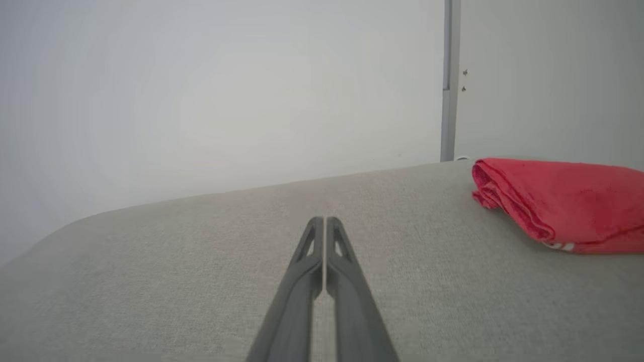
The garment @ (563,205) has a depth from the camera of 0.229 m.
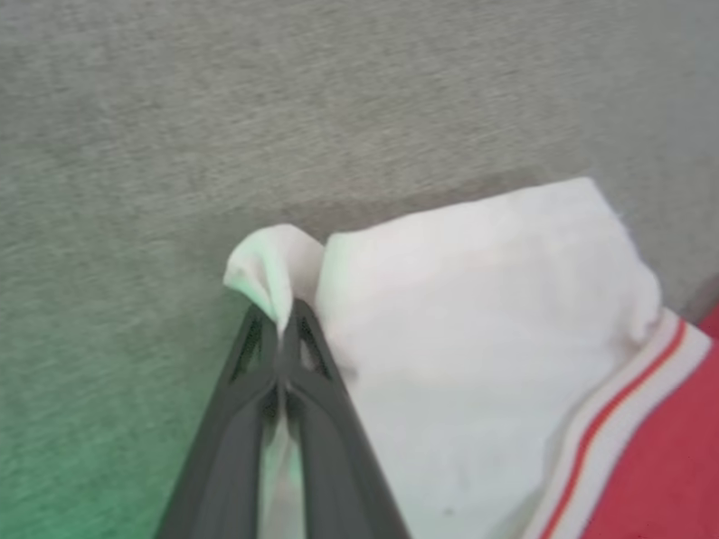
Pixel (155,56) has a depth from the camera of 0.123 m.
